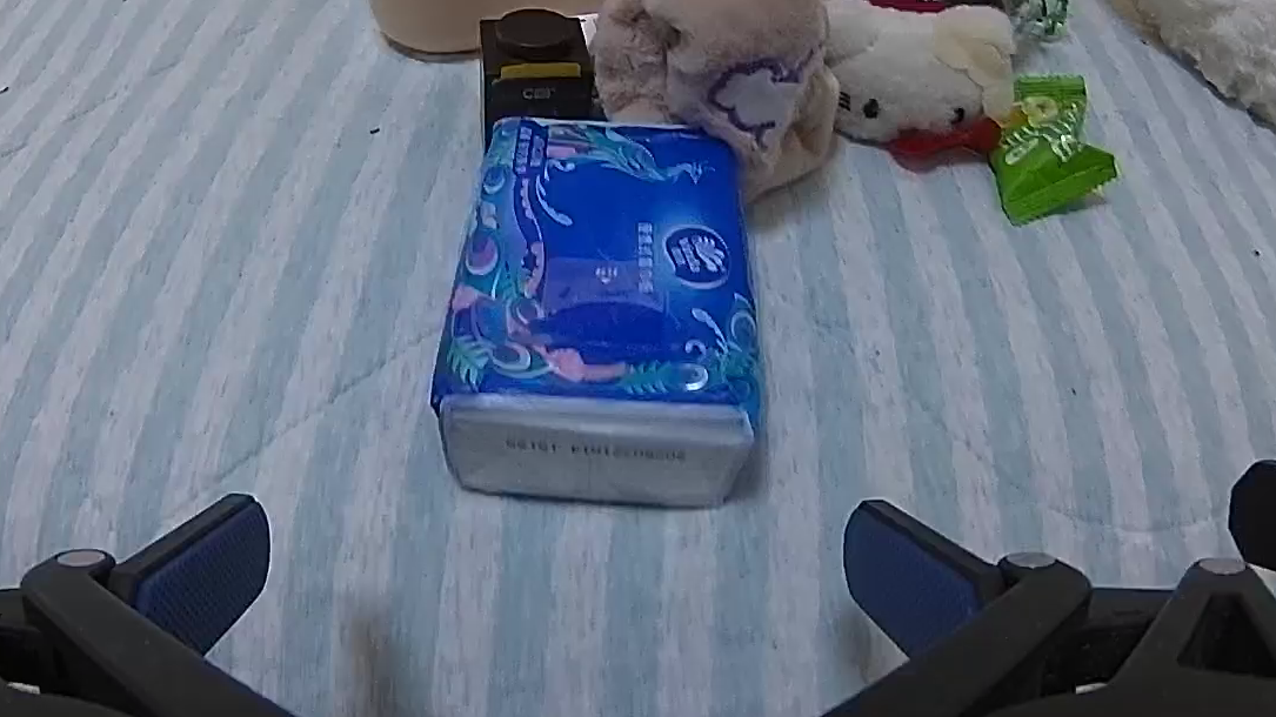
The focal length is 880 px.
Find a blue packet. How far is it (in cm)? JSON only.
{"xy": [601, 347], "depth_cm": 19.0}
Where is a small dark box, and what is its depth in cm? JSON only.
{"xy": [535, 60], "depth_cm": 25.2}
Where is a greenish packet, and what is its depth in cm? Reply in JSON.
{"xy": [1044, 166], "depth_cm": 25.9}
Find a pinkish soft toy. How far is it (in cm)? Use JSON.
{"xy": [712, 28], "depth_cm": 21.0}
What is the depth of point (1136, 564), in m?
0.185
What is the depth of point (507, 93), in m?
0.252
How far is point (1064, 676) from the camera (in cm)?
8.1
